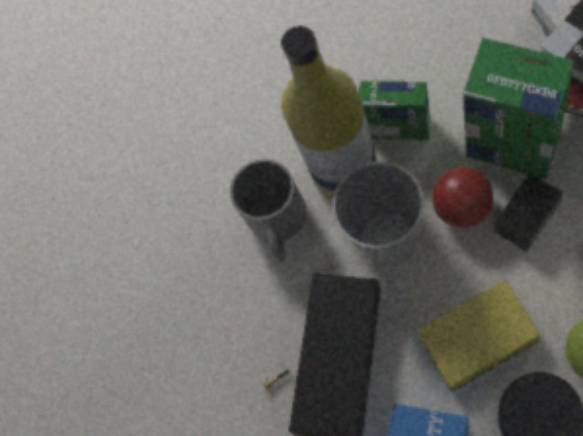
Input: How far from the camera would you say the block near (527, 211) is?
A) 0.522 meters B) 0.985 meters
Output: B
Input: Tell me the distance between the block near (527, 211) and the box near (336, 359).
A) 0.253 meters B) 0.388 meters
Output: A
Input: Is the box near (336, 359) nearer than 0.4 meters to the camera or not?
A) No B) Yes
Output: A
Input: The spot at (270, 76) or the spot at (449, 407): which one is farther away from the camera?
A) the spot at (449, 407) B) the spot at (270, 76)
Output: B
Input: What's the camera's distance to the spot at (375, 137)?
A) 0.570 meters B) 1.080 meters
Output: B
